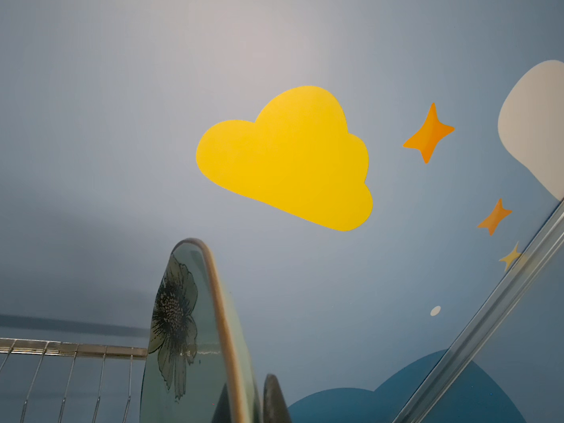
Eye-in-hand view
From the camera, how far is the spot at pixel column 143, row 83? (in centimetres) Digits only.

23.0

How far does the spot at pixel column 49, row 273 lie from the point of view of this shot? (in centimetres) Digits only.

24.4

Let me know the depth of the spot at pixel column 6, row 163. (in centimetres) Digits only.

20.3

How far away from the viewer does the spot at pixel column 188, row 10 sit? (in centimetres) Digits only.

22.9

Tell me how far it is between the spot at pixel column 489, row 265 and the spot at pixel column 6, row 163. (in centimetres) Digits only.

77.7

How far off is the spot at pixel column 489, row 265 from whoever took this picture? (in centimetres) Digits only.

59.9

